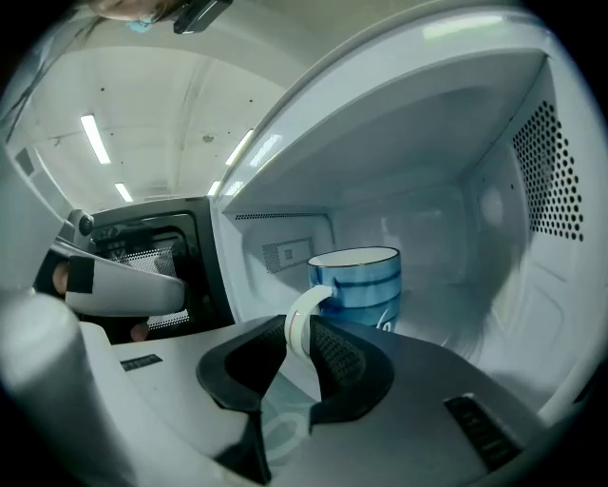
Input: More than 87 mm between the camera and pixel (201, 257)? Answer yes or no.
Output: yes
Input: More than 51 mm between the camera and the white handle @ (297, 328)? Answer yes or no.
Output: yes
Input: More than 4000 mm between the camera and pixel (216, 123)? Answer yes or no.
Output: no
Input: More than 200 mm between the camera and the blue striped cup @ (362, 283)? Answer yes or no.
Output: no
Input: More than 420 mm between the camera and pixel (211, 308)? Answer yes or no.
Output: no
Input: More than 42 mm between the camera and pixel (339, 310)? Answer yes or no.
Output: yes
